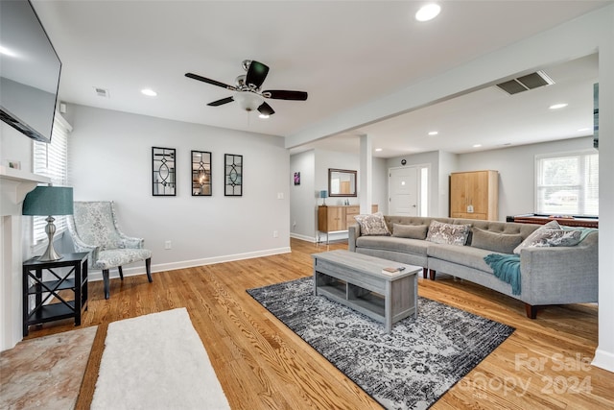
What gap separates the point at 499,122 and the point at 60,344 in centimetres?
607

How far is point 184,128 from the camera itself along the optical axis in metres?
4.21

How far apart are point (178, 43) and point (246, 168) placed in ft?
9.09

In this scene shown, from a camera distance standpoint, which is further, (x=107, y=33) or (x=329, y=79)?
(x=329, y=79)

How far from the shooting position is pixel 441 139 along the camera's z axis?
18.2 feet

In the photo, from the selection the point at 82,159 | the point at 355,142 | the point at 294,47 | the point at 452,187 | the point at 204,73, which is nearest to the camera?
the point at 294,47

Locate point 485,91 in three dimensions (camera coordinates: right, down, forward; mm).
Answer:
(2132, -1349, 3109)

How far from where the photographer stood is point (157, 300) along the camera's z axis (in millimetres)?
2910

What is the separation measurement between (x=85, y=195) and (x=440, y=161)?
729 centimetres

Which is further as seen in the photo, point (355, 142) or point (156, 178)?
point (355, 142)

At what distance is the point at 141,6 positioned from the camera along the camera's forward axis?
1.74m

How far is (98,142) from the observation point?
3586mm

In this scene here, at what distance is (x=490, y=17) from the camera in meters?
1.84

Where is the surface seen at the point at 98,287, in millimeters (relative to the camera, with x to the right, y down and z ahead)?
(-2667, 1055, 3336)

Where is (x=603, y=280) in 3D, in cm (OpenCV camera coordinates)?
(196, 50, 173)

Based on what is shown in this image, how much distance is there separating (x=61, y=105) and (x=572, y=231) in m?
5.82

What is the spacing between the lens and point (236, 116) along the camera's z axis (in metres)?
3.97

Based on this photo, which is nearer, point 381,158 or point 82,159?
point 82,159

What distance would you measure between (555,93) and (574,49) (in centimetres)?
172

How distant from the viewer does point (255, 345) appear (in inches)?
79.4

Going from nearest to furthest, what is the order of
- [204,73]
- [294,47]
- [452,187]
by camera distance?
[294,47] < [204,73] < [452,187]

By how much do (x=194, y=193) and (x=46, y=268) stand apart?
2.25 metres

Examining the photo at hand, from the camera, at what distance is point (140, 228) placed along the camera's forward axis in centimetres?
390
